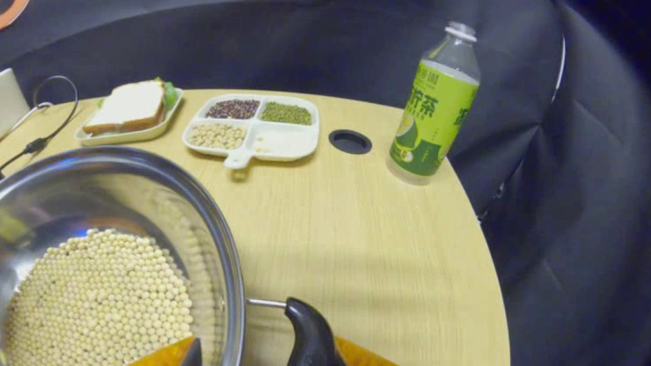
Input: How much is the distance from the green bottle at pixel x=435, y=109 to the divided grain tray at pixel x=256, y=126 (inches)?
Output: 8.3
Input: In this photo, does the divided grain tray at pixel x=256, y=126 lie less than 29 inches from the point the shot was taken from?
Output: yes
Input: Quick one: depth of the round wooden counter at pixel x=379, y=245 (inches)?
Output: 9.6
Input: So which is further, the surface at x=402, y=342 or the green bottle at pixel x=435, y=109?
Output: green bottle at pixel x=435, y=109
